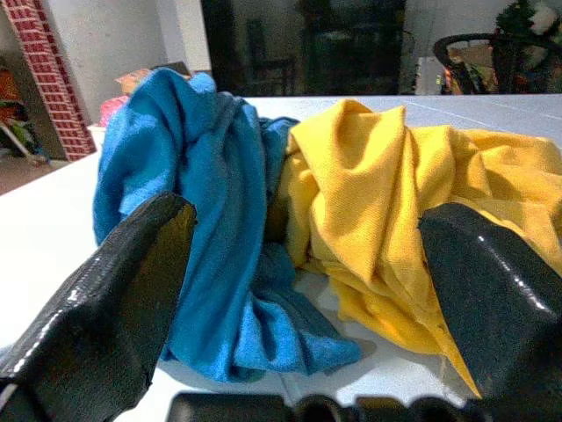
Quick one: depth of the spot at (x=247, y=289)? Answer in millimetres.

183 millimetres

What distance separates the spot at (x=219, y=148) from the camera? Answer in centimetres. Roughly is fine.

19 centimetres

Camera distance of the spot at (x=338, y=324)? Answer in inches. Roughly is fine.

8 inches

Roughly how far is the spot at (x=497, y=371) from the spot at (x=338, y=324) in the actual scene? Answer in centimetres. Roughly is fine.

15 centimetres

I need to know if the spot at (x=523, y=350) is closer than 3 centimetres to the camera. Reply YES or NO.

NO

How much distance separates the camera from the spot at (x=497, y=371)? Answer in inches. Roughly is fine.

3 inches

